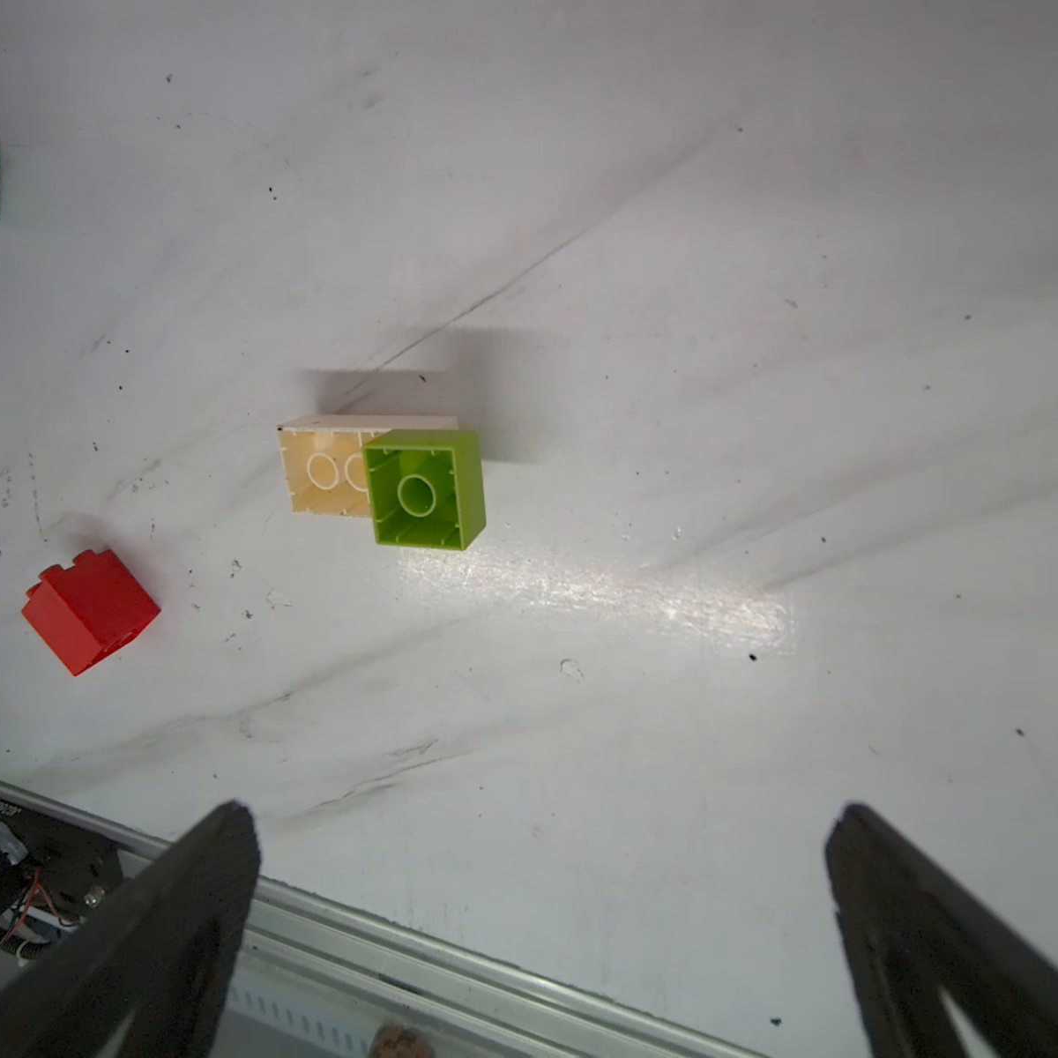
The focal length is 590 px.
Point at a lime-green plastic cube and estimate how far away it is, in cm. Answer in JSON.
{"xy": [420, 465], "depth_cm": 18.8}
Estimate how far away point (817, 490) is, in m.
0.188
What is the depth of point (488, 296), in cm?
19.8
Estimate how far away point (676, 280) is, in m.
0.180
